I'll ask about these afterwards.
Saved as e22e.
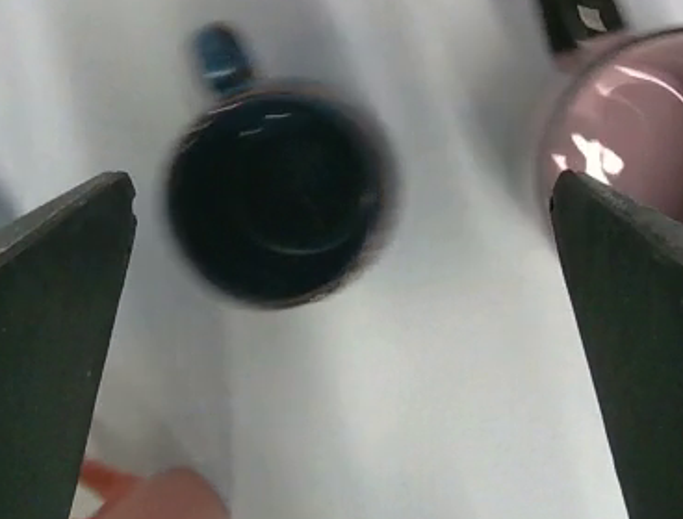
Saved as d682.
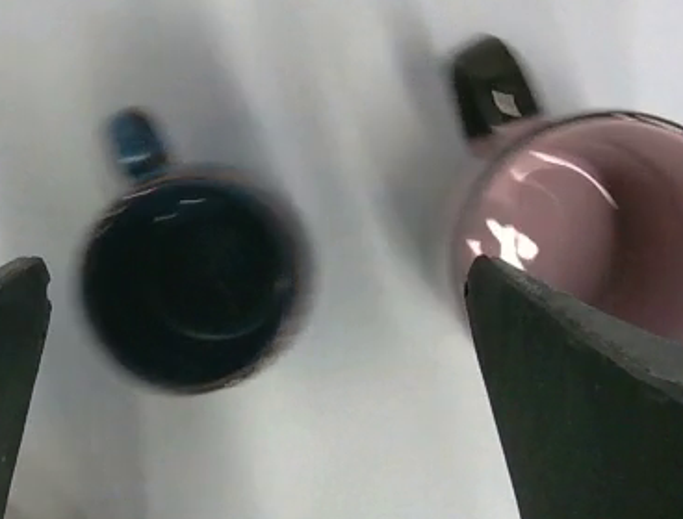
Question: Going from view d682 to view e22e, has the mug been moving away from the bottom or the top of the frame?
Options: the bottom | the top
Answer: the bottom

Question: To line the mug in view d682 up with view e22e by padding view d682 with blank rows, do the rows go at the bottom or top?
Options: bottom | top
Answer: bottom

